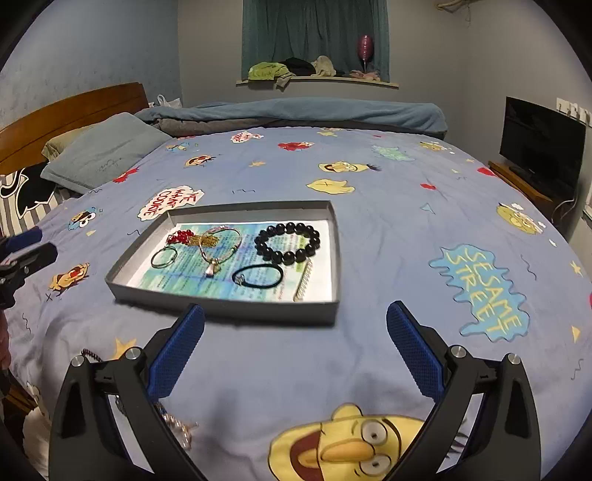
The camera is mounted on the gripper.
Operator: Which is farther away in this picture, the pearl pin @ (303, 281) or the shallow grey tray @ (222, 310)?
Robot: The pearl pin
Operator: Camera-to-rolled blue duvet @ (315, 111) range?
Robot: Around 40.9 inches
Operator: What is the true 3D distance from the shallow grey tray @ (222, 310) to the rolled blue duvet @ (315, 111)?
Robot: Around 44.6 inches
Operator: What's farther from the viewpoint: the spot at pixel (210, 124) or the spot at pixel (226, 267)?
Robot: The spot at pixel (210, 124)
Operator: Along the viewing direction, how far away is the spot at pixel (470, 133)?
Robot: Around 56.5 inches
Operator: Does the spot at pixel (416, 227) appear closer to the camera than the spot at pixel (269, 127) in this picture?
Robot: Yes
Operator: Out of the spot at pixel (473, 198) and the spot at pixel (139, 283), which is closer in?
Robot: The spot at pixel (139, 283)
